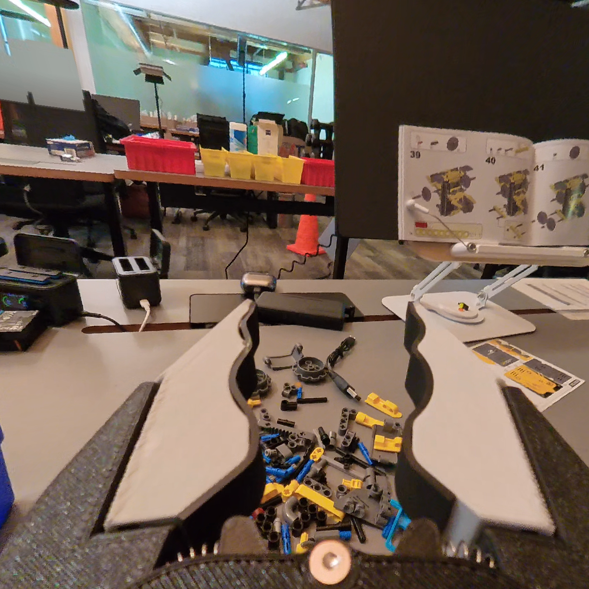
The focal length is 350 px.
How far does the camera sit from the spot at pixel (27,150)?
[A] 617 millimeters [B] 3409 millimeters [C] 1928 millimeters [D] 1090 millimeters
[C] 1928 millimeters

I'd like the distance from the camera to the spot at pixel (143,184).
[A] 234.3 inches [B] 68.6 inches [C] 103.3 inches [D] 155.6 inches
[D] 155.6 inches

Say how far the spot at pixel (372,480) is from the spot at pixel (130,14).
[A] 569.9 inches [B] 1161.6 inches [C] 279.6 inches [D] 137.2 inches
[C] 279.6 inches

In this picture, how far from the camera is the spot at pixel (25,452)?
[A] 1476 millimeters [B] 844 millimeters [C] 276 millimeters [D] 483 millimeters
[C] 276 millimeters

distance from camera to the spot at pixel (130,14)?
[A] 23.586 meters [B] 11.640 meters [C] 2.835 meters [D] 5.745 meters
[D] 5.745 meters

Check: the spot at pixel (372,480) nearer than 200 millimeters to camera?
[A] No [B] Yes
[A] No

